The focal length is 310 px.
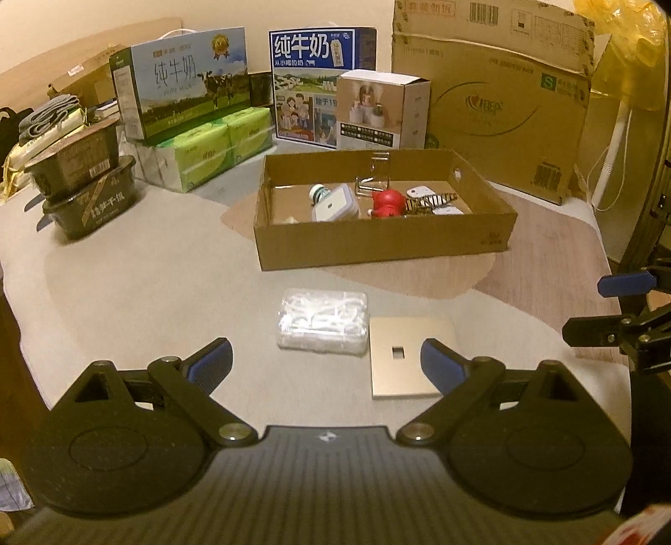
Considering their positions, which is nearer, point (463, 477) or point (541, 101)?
point (463, 477)

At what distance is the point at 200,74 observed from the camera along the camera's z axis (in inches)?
19.07

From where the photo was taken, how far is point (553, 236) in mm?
416

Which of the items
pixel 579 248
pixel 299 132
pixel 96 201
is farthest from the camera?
pixel 299 132

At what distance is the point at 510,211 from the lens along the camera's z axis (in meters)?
0.344

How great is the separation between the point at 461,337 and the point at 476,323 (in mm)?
29

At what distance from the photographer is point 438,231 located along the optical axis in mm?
349

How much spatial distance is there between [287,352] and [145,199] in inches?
17.21

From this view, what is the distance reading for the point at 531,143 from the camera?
45.8cm

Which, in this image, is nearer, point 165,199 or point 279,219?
point 279,219

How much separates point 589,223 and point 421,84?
42.0cm

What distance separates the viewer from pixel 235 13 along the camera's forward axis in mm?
1143

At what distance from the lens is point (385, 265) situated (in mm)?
369

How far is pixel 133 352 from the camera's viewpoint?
270mm

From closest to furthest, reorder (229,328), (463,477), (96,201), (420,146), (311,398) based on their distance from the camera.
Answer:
(463,477)
(311,398)
(229,328)
(96,201)
(420,146)

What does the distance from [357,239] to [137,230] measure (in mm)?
351

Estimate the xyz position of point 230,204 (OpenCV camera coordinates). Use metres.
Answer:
(-0.155, -0.097, 0.478)

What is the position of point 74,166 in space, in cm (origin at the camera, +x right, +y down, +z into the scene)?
(-41.1, -16.1, 36.6)

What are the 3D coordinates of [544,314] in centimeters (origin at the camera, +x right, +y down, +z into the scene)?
(25.7, 5.8, 30.2)

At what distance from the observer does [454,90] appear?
0.482 meters

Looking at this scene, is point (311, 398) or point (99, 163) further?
point (99, 163)

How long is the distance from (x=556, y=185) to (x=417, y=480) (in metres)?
0.637

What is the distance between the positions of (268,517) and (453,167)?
0.566m
